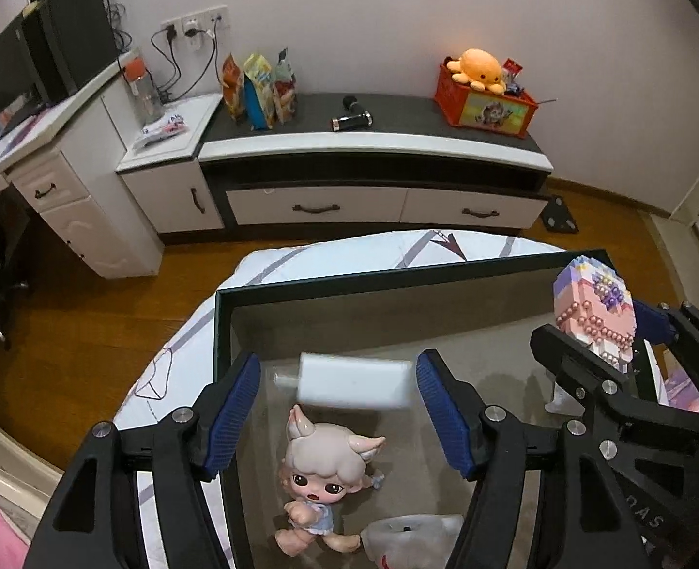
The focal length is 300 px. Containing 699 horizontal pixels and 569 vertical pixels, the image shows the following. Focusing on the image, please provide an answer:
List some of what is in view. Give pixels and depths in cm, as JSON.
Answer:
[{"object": "blurred white rectangular block", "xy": [352, 380], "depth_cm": 11.6}, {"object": "dark-rimmed shallow box", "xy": [294, 284], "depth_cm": 12.7}]

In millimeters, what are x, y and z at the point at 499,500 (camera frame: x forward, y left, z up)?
(42, -31, -43)

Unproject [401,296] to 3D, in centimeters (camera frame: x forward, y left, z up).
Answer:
(14.8, -2.6, -0.6)

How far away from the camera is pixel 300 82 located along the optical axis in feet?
2.44

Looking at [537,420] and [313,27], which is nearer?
[537,420]

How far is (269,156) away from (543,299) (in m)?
0.66

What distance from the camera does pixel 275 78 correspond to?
1.987ft

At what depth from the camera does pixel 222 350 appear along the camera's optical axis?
0.379ft

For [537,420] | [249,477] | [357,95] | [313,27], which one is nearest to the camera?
[249,477]

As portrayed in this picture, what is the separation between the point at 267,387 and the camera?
147 millimetres

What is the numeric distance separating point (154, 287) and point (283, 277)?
88.2 centimetres

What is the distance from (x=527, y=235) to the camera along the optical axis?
1008 millimetres

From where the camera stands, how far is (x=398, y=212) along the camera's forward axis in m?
0.85

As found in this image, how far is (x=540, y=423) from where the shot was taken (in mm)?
140

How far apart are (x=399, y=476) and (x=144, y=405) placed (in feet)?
0.49

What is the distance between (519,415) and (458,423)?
0.11 m

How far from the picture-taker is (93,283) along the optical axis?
2.673 ft

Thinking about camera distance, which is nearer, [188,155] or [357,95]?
[188,155]
